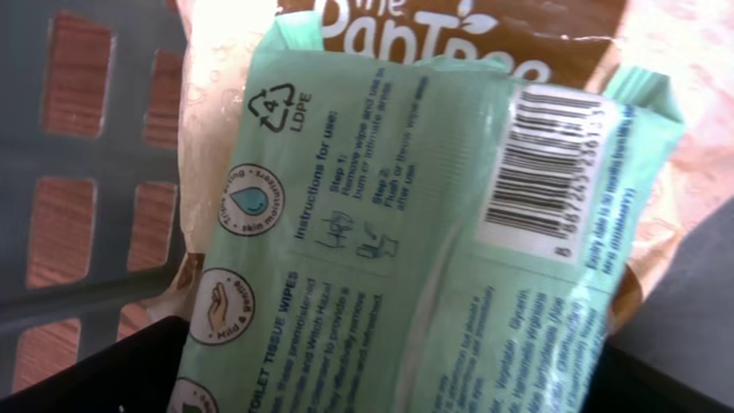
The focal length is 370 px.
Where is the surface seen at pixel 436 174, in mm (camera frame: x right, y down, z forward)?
(12, -6, 66)

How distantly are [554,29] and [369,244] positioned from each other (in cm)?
5.9

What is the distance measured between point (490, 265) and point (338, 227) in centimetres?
2.6

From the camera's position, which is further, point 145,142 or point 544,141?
point 145,142

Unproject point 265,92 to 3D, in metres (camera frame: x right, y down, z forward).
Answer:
(-0.019, -0.022, 0.070)

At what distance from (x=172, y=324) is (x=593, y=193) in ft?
0.28

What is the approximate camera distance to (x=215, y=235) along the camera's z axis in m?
0.07

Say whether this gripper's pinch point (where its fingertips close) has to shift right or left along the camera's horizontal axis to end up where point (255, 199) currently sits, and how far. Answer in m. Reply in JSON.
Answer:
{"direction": "left", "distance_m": 0.019}

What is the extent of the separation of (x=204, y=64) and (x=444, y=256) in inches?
2.62

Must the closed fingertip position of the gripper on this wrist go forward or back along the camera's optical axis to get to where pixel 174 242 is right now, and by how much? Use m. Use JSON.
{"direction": "forward", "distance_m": 0.018}

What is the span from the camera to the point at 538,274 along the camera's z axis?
6.0 cm

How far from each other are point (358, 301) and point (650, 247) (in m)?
0.06

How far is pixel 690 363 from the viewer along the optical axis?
88mm

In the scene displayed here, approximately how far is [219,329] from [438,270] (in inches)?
1.52

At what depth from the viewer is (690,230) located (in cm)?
8.5

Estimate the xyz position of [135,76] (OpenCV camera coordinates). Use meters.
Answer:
(-0.060, -0.034, 0.096)

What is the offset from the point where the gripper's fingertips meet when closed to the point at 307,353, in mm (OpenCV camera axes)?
(-9, -9, -33)

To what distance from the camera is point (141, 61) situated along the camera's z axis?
9.7 cm

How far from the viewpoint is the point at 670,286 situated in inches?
3.50

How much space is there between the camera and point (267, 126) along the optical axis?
68 millimetres

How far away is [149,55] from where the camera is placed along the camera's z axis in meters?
0.10

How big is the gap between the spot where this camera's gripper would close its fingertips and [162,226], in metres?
0.07

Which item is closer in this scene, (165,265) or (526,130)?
(526,130)

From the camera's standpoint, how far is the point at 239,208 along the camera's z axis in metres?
0.07

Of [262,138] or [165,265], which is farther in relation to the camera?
[165,265]
